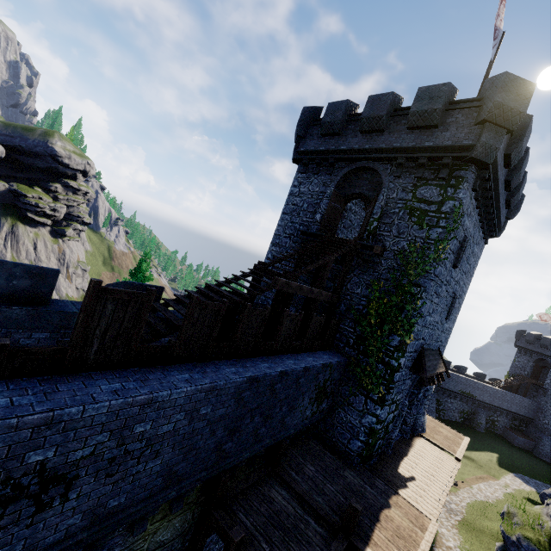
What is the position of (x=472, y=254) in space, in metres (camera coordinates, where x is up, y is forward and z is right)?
(1.25, 16.30, 11.64)

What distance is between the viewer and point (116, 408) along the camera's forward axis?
15.0 feet

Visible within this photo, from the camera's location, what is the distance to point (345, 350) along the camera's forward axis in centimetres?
1337

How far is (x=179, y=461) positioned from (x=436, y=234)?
40.2 feet

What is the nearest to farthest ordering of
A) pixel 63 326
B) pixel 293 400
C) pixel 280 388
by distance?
1. pixel 63 326
2. pixel 280 388
3. pixel 293 400

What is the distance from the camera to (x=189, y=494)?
7000mm

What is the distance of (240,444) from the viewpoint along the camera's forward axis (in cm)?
790

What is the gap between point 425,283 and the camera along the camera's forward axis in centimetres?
1182

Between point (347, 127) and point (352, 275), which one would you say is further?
point (347, 127)

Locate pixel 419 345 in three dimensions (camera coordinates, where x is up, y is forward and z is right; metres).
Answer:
(-3.39, 13.32, 6.97)

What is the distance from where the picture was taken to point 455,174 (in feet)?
39.0

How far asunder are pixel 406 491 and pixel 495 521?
16.5 metres

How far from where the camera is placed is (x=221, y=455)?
7.32m

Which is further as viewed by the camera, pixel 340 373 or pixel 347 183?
pixel 347 183

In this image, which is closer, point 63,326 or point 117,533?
point 117,533

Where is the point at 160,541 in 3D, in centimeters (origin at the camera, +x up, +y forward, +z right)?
(-701, 725, -302)

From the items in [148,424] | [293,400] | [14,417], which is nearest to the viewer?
[14,417]

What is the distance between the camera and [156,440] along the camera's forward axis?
543cm

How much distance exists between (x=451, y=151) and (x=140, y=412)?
14408 mm

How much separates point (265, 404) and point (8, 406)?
19.9 feet

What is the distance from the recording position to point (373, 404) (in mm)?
12078

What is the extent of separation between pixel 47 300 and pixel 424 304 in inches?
508

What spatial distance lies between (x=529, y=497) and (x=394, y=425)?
25.9 meters
